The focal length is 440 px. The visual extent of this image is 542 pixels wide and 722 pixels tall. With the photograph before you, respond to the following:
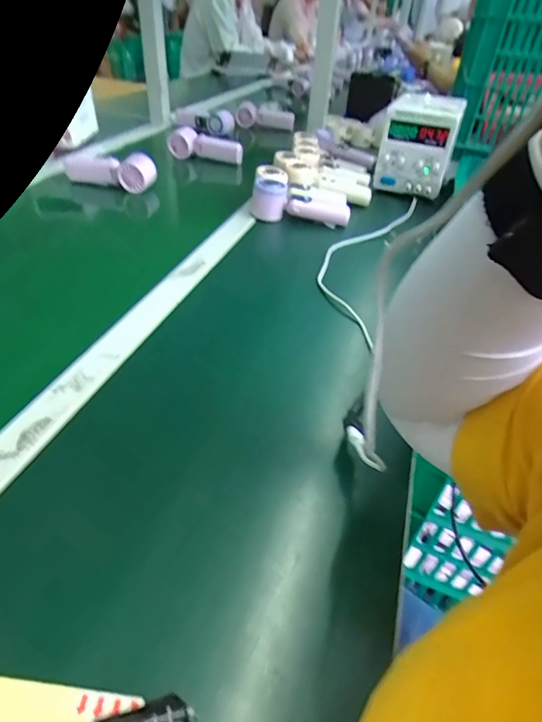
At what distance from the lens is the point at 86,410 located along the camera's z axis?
59.1 centimetres

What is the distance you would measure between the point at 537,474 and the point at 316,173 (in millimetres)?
783

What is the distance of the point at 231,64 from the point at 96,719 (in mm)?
2532

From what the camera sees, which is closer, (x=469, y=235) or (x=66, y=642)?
(x=469, y=235)

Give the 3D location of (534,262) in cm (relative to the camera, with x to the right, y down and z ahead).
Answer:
(8.5, -3.2, 14.1)

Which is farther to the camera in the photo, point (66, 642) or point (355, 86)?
point (355, 86)

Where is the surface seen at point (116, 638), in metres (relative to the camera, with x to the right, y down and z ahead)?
(-0.187, 0.336, 0.528)

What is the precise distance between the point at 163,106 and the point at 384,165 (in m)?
0.665

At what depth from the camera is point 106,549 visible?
1.855ft

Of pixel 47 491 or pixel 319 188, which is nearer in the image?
pixel 47 491

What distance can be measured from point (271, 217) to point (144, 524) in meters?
0.529

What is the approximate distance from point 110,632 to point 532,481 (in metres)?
0.532

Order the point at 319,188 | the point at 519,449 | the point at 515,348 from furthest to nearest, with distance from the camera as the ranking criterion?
the point at 319,188 → the point at 519,449 → the point at 515,348

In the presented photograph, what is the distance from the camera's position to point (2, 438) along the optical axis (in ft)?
1.220

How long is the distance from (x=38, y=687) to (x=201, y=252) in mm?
535

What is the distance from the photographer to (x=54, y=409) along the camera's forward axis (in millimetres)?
395

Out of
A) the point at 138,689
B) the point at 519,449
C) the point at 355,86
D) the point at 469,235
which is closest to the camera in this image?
the point at 469,235

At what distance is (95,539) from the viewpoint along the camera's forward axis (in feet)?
1.858

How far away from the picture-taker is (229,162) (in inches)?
40.08

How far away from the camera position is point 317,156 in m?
0.934

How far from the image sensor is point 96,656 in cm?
51.4

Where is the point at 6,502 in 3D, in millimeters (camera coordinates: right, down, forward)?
(-329, 176, 543)

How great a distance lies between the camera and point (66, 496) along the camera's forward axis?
22.51 inches
